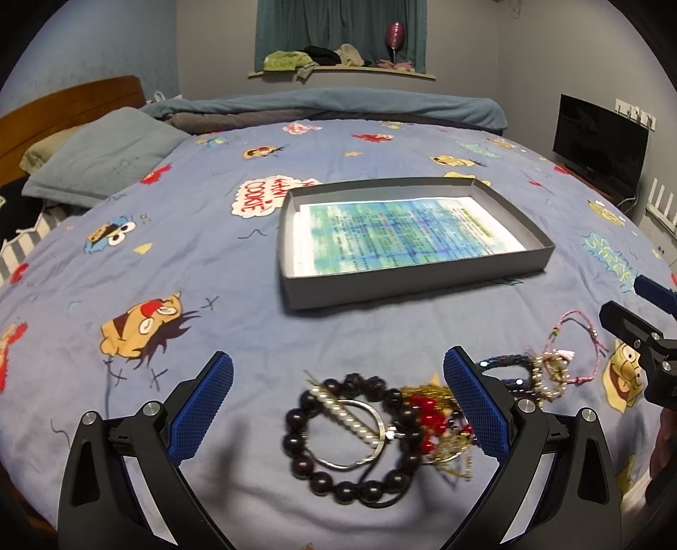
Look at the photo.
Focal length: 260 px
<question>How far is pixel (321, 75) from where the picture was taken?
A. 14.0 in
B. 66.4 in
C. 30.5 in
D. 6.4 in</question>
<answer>B</answer>
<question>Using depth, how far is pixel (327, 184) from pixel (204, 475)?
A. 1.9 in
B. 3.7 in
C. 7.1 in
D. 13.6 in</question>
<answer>D</answer>
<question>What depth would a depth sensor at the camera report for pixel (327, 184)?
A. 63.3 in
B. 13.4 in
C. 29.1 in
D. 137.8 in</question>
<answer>B</answer>
